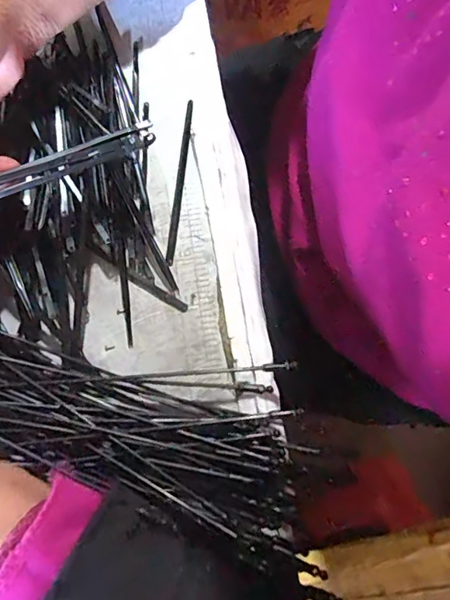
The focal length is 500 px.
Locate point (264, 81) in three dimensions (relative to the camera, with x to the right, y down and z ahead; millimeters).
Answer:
(35, -206, 435)

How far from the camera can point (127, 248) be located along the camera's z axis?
271mm

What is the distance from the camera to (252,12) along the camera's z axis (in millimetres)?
584

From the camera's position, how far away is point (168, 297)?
275 mm

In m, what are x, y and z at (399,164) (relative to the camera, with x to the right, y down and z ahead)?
(0.084, -0.070, 0.244)

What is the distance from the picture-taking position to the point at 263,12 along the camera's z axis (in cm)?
58.9

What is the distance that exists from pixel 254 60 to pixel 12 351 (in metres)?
0.35

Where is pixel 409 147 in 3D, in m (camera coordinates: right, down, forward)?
(0.087, -0.076, 0.239)

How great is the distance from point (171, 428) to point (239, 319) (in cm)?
6.3

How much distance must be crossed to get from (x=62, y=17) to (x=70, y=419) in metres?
0.20

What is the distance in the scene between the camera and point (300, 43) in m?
0.43

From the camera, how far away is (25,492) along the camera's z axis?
0.19 metres

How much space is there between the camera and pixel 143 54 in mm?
284

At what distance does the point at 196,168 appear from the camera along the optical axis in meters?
0.28

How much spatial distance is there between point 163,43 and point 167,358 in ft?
0.62

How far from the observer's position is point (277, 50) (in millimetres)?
440
